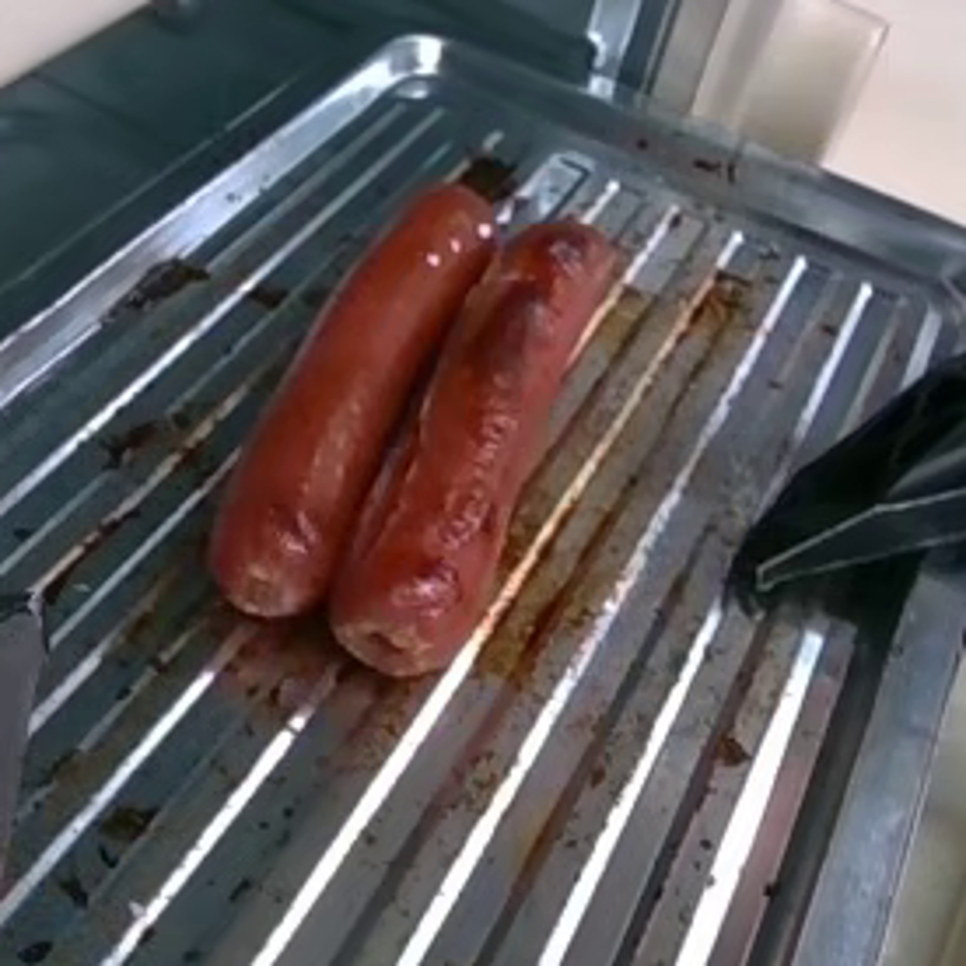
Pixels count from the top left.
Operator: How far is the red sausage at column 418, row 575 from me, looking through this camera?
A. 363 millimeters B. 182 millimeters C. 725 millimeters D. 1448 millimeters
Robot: B
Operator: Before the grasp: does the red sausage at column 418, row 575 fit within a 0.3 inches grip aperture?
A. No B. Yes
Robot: A
